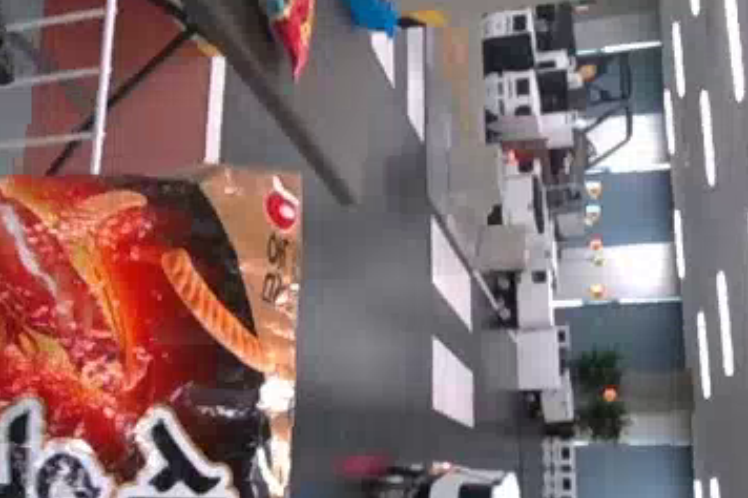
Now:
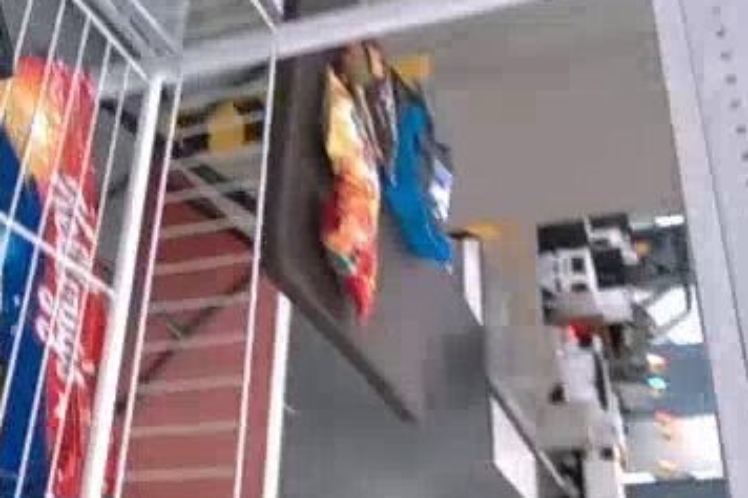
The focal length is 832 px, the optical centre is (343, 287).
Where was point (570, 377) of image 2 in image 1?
[509, 200]
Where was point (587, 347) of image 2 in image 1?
[526, 171]
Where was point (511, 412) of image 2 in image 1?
[449, 232]
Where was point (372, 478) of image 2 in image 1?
[309, 287]
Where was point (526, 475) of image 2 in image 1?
[461, 294]
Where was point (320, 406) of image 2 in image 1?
hidden
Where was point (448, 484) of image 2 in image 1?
[385, 298]
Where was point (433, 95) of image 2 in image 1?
out of view
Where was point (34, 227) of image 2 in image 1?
out of view
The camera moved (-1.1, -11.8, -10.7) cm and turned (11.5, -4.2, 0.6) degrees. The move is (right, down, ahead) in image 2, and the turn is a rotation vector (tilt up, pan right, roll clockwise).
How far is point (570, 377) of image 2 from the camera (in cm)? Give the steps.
Same point in image 1: (509, 200)
Lens distortion: small
With the camera's turn undone = (509, 200) rotated by (-11.5, 4.2, -0.6) degrees = (573, 365)
Parallax in y = 365 - 377 = -12 px
Pixels from centre = 365 - 287 = 78 px
Depth = (focal length · move down - pixels from centre · move ahead) / parallax = (832 · (-11.8) - 78 · (-10.7)) / (-12) = (-9817.6 - (-834.6)) / (-12) = -8983 / (-12) = 748.6 cm
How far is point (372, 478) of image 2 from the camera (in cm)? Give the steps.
Same point in image 1: (309, 287)
Lens distortion: small
With the camera's turn undone = (309, 287) rotated by (-11.5, 4.2, -0.6) degrees = (371, 456)
Parallax in y = 456 - 478 = -22 px
Pixels from centre = 456 - 287 = 169 px
Depth = (focal length · move down - pixels from centre · move ahead) / parallax = (832 · (-11.8) - 169 · (-10.7)) / (-22) = (-9817.6 - (-1808.3)) / (-22) = -8009.3 / (-22) = 364.1 cm
